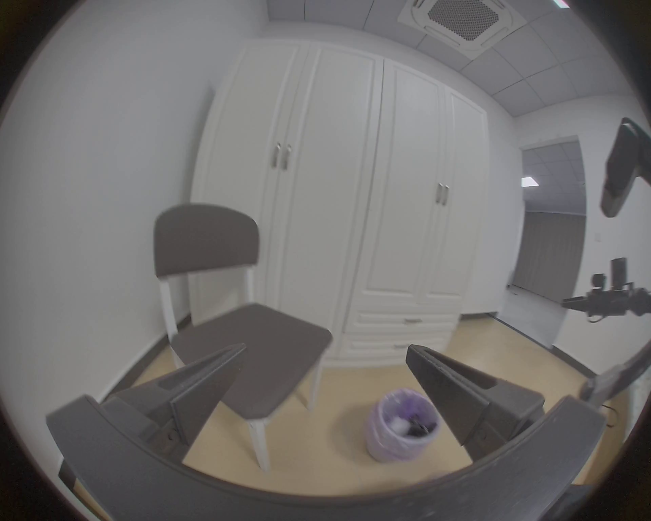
Which of these is closer to the viewer: the spot at pixel 261,117 or the spot at pixel 404,271?

spot at pixel 261,117

What's the depth to the spot at pixel 462,181? In cm, please.

77.1

the spot at pixel 237,118 further than 30 centimeters from cam
Write 1 for yes and 0 for no.

1

